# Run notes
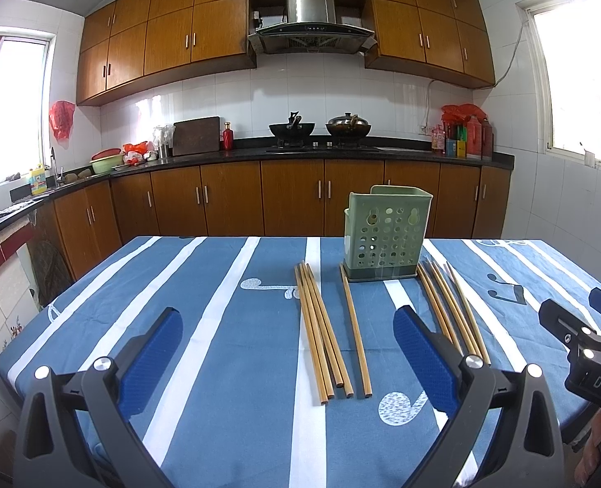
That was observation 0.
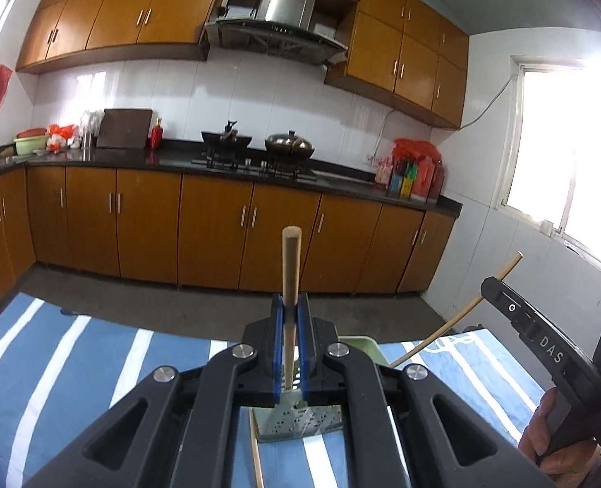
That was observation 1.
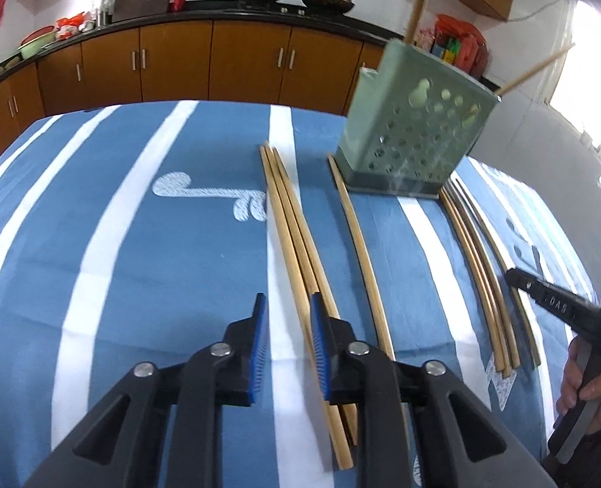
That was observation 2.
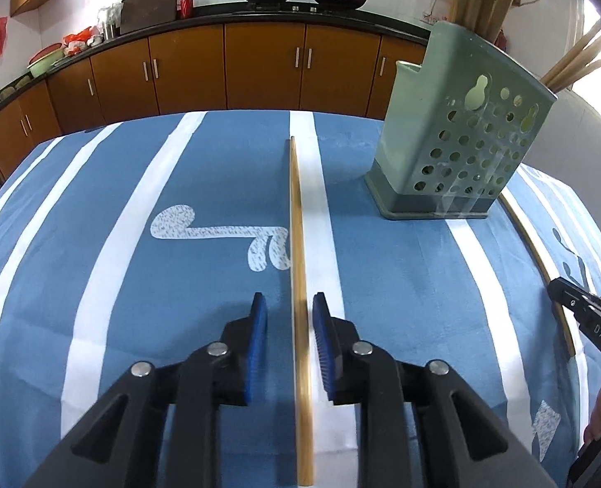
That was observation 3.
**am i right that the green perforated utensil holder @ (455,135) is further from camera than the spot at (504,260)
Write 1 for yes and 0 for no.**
0

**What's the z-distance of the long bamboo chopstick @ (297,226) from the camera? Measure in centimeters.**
Approx. 16.3 cm

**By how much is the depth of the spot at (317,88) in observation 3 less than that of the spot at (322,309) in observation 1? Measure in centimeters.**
48.0 cm

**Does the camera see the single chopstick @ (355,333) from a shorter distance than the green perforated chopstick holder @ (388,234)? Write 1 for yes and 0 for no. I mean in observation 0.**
1

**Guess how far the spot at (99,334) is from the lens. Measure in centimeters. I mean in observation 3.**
Approx. 10.3 cm

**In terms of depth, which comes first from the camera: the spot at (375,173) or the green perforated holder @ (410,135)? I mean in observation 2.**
The green perforated holder @ (410,135)

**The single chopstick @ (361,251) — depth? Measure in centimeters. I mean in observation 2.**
Approx. 18.0 cm

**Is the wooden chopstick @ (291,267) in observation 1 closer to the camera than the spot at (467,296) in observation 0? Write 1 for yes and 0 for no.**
1

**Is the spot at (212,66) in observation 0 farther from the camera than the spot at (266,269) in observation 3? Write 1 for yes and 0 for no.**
1

